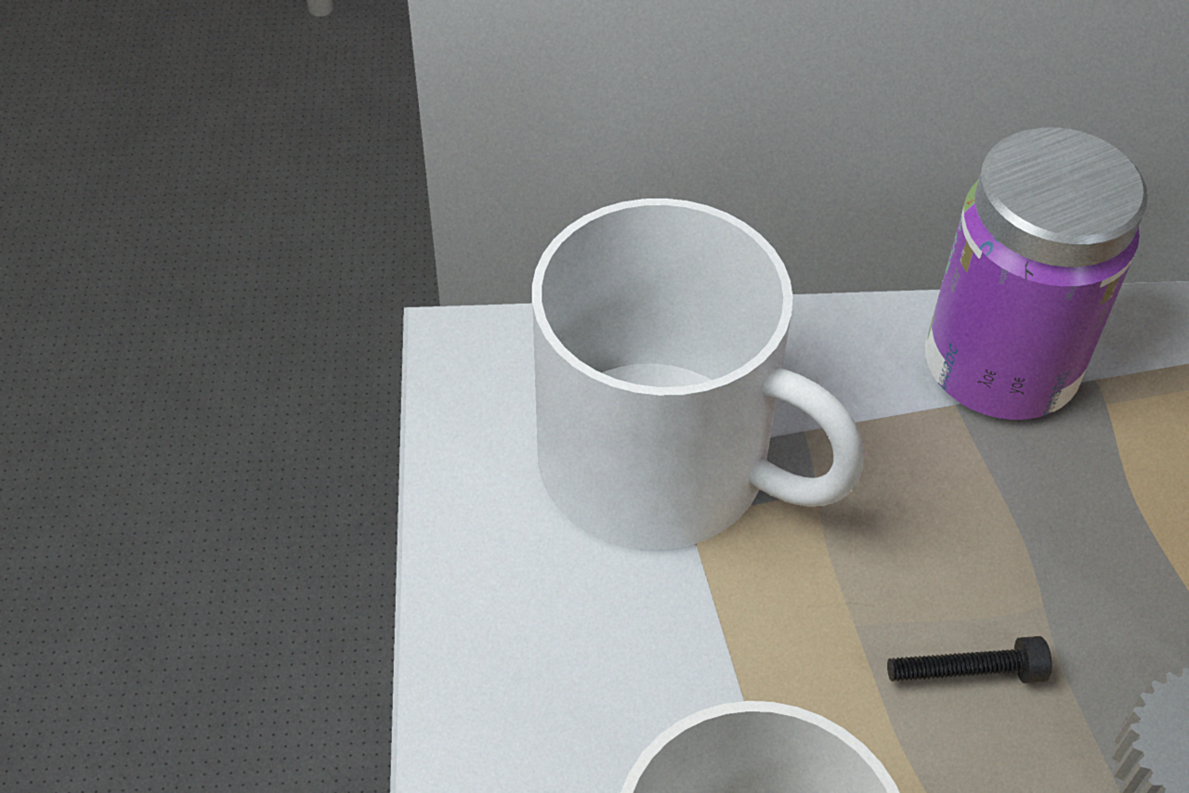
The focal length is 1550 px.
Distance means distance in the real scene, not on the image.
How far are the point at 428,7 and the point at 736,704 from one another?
0.539 meters

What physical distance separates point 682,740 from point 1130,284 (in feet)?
1.043

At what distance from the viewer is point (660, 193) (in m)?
0.978

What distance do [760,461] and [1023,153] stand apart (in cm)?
13.8

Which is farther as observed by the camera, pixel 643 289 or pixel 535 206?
pixel 535 206

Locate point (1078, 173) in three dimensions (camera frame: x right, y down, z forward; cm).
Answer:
(16.4, -7.6, 52.5)

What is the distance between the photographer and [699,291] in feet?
1.833

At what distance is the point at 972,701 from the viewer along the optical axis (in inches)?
20.34

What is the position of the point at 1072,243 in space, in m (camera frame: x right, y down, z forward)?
(0.156, -0.050, 0.508)

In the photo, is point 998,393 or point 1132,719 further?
point 998,393

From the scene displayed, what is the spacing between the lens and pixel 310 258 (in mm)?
1533

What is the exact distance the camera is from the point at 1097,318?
0.543 meters

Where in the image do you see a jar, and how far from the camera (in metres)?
[1035,271], 0.521 metres

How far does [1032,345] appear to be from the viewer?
54.6 cm

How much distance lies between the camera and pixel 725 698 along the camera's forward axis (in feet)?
1.699

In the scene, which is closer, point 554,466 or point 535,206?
point 554,466

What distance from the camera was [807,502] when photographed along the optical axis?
0.532m

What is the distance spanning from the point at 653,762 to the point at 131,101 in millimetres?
1415
